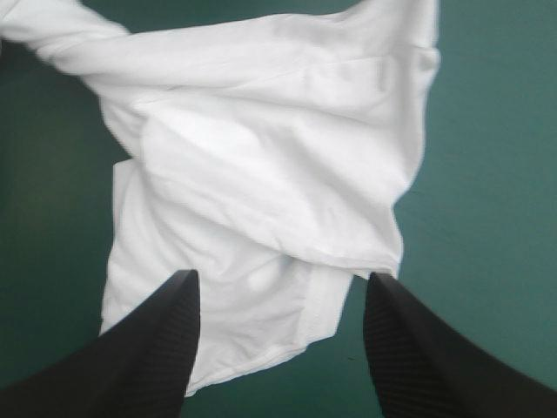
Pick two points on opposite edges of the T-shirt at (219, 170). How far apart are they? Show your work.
Actual span ≈ 24.4 cm
Edges: (219, 24), (219, 382)
Span in pixels = 382 - 24 = 358 px
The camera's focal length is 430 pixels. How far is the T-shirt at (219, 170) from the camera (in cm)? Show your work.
Depth = focal length * actual span / span in pixels = 430 * 24.4 / 358 = 29.3 cm
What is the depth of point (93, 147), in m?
0.313
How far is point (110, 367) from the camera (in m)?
0.073
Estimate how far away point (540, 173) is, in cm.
28.9
